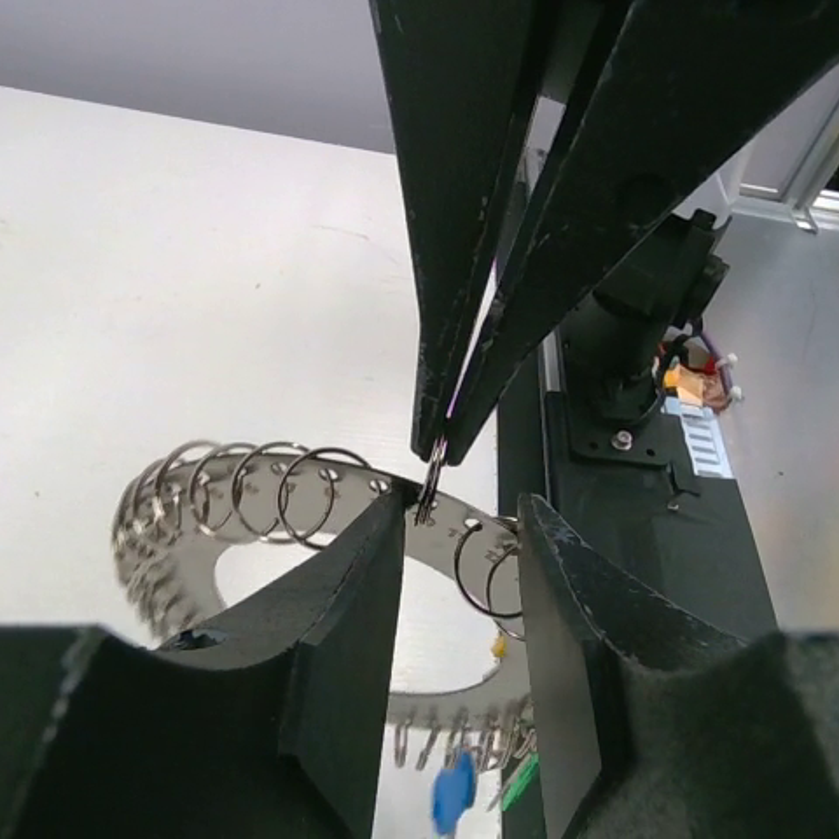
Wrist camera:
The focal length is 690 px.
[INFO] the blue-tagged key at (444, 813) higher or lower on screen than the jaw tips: lower
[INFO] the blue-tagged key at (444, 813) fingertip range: 8.5 in
